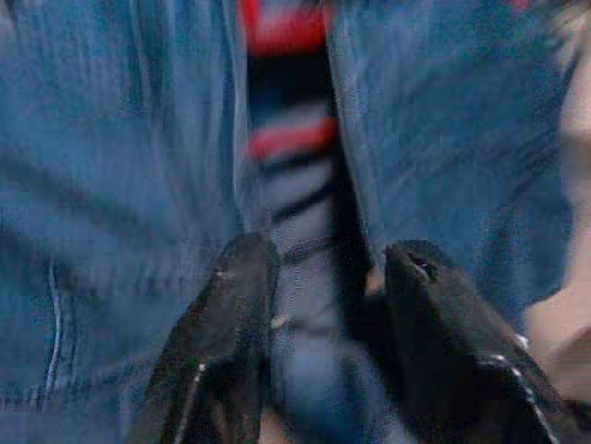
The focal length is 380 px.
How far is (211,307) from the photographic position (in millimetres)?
68

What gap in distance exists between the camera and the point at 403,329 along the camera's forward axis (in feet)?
0.270

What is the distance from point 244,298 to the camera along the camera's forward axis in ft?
0.229

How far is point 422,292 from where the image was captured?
7.3cm

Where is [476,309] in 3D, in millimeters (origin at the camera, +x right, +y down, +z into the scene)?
(31, 15, 67)

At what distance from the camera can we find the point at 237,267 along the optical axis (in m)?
0.079

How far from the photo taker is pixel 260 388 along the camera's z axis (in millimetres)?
73

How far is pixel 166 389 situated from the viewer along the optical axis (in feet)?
0.191

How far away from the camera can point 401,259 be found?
8.4 cm

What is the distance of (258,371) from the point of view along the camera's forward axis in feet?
0.231
